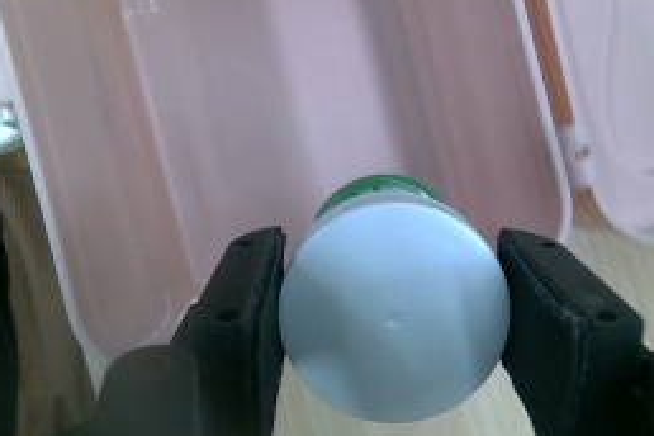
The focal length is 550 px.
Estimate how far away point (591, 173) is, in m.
0.16
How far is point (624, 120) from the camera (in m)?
0.23
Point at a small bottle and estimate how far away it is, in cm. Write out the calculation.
Position in the image: (394, 307)
Endpoints: (331, 403), (458, 213)
Size in the image = √((458 − 331)² + (403 − 213)²) = 229 px
Actual size ≈ 3.8 cm
Distance from the camera = focal length × actual size ÷ size in the image = 550 × 3.8 ÷ 229 = 9.1 cm
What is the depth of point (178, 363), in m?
0.07
